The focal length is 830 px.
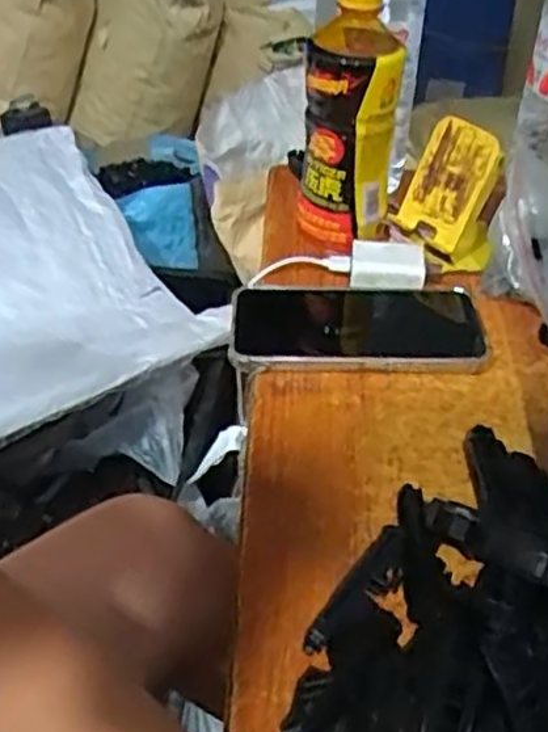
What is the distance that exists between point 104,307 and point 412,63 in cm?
49.4

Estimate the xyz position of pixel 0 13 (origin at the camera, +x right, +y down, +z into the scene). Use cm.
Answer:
(-44.3, -57.2, 135.3)

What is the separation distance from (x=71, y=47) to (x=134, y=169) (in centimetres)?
40.2

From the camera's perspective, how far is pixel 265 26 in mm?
1343

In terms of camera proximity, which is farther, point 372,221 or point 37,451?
point 37,451

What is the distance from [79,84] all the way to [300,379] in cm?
111.1

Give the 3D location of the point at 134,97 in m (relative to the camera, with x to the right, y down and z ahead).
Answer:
(-0.242, -0.466, 1.441)

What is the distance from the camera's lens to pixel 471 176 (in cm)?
59.2

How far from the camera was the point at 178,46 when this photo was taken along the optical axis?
1.41 meters

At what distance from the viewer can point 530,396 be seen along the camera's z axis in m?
0.52

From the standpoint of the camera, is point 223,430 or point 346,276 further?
point 223,430

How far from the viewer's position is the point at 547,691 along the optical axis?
0.32 metres

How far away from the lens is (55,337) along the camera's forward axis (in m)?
0.91

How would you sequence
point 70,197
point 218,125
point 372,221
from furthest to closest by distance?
point 70,197 > point 218,125 > point 372,221

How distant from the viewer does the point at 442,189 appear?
616 millimetres

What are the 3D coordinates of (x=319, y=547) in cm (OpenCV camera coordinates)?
(2.3, 9.1, 41.5)

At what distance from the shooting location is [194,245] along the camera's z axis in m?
1.15

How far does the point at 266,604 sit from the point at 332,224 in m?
0.32

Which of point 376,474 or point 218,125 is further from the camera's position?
point 218,125

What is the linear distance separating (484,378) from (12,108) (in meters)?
1.13

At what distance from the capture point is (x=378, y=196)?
0.63 m

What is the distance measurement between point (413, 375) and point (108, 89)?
3.595 ft

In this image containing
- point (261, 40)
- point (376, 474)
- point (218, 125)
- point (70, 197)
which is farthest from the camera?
point (261, 40)
